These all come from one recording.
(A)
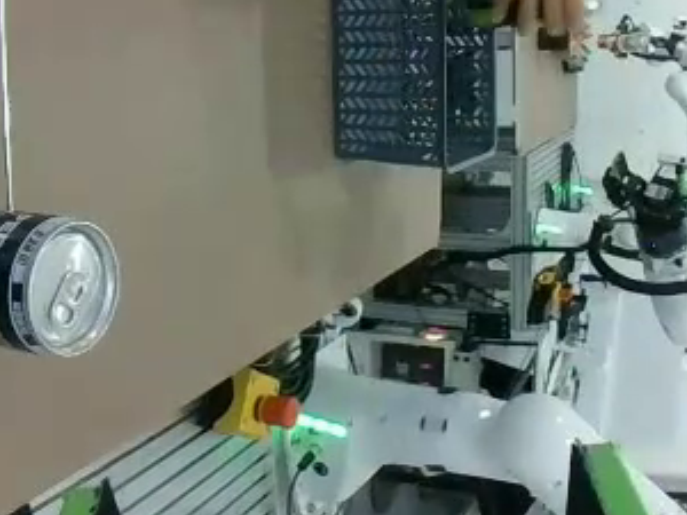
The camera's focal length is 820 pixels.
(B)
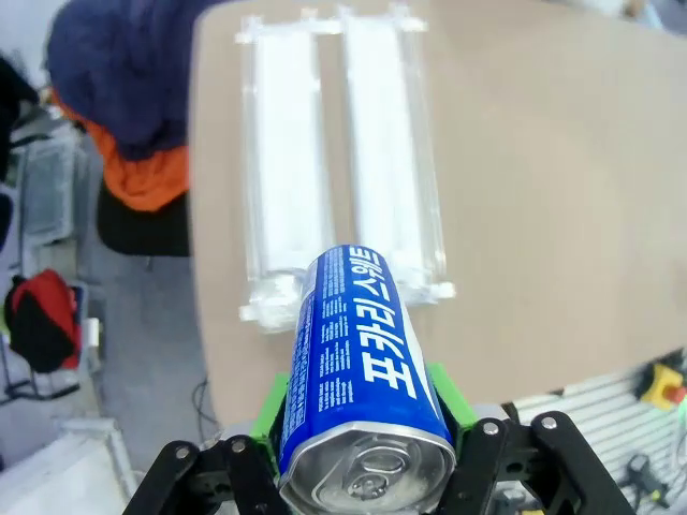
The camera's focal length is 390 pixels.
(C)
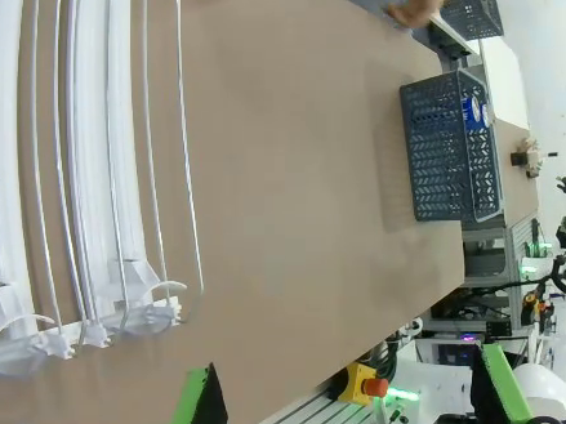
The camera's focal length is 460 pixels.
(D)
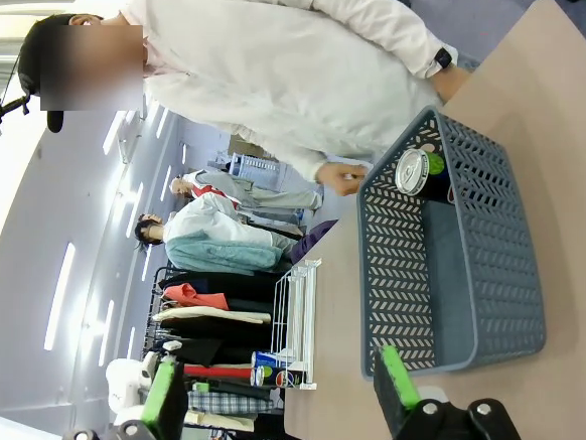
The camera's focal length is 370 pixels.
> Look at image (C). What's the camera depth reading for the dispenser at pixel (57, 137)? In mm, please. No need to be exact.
351
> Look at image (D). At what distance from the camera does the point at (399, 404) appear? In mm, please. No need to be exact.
104
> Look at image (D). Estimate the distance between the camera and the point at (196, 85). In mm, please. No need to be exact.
706
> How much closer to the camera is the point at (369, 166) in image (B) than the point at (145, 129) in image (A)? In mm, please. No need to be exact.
137
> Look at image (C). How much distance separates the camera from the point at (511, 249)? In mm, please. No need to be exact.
2394
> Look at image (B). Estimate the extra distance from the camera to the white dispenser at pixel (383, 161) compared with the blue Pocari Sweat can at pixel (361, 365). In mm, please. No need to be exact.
335
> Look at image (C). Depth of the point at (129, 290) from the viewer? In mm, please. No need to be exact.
379
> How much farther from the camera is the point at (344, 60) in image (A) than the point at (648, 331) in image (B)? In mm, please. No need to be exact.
391
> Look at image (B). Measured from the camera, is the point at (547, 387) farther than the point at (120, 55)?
No.
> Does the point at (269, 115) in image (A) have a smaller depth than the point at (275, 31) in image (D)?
No.
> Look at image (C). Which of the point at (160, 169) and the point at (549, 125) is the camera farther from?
point at (549, 125)
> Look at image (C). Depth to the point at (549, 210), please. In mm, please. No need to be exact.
3513
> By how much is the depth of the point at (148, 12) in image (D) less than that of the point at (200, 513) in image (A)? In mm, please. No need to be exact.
356
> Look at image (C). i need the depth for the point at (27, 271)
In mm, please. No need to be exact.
322
